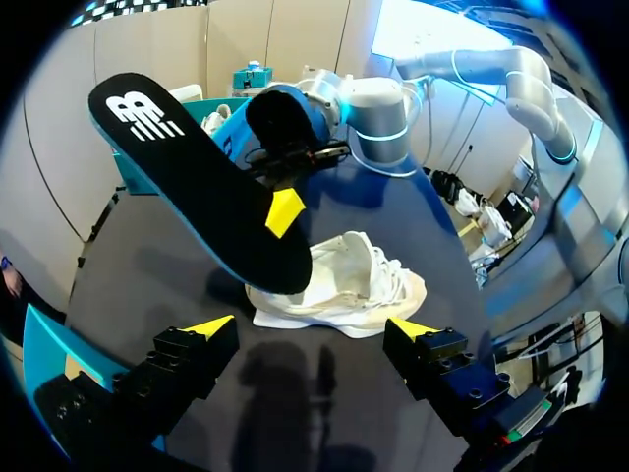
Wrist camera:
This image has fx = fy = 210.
Prompt: I'm checking: the surface at (324, 190) further than 120 centimeters from the camera? Answer yes or no.
Response: No

Prompt: How distant is the surface at (215, 403) from the surface at (322, 127)?
Response: Best guess: 40.0 centimeters.

Prompt: Compute the depth of the surface at (436, 317) in camera coordinates.
Response: The camera is 33.3 centimeters from the surface at (436, 317).

Prompt: From where this photo was taken, how far away is the surface at (215, 403)?
Response: Roughly 20.4 centimeters.

Prompt: how far is the surface at (217, 270) from the surface at (336, 92) in real life
Response: 35.9 centimeters

Prompt: From the camera, how far is the surface at (217, 270)?
Response: Somewhere near 33.5 centimeters.

